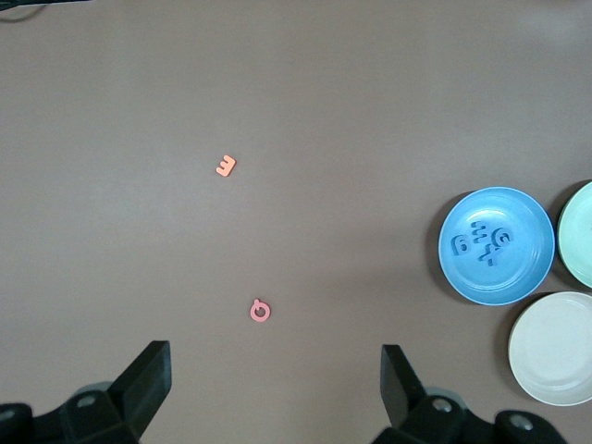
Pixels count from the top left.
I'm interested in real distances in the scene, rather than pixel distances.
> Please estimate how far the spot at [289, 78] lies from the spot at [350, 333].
446 millimetres
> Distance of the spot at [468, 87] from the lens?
602 millimetres
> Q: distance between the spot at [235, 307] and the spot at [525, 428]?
553 millimetres
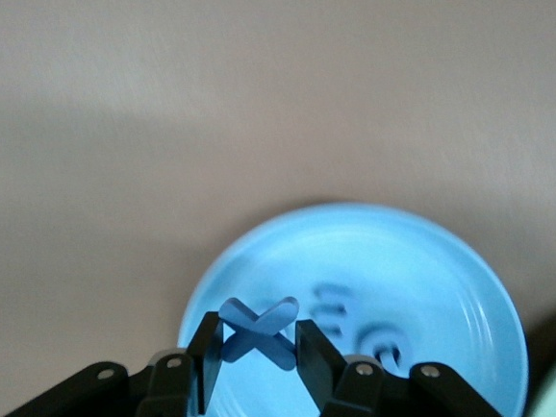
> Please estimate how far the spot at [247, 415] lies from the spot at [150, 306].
92 millimetres
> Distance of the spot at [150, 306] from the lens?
249 millimetres
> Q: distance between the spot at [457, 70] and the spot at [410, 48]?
27 millimetres
